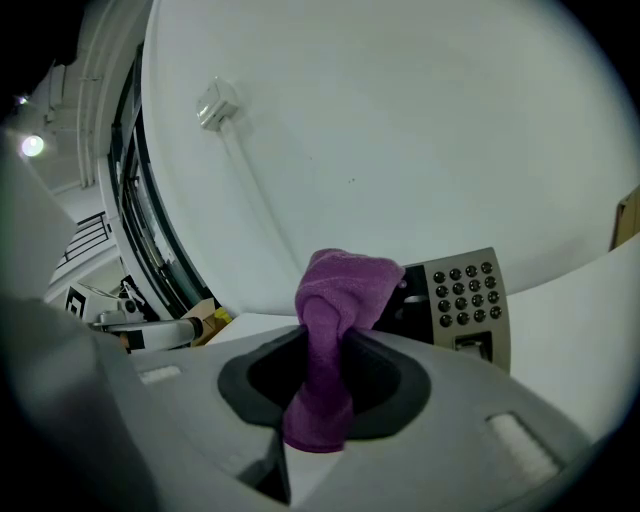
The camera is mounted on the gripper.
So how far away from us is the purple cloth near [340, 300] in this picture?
10 cm
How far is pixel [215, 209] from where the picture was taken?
32 cm
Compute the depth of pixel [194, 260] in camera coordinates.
41 cm
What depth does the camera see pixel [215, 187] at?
29 cm
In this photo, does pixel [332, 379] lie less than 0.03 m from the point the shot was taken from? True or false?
false
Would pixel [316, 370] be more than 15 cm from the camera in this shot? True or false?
false
